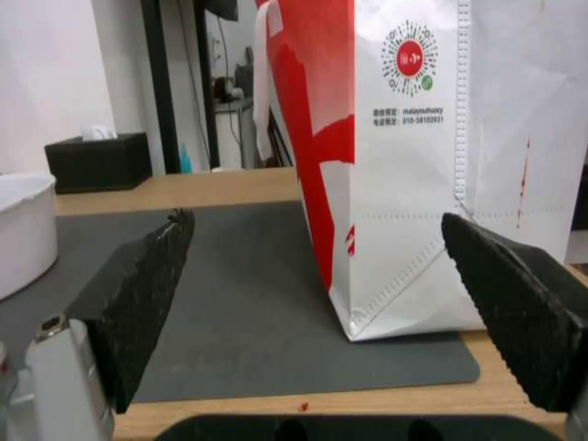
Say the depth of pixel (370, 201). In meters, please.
That's 0.266 meters.
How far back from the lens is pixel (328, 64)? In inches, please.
Roughly 10.3 inches.
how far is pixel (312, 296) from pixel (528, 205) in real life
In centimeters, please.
approx 22.4 centimeters
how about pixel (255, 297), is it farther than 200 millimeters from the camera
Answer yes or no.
Yes.
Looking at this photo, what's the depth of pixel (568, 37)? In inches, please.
Estimated at 9.2 inches.
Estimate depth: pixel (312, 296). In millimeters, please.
Estimated at 359 millimeters.
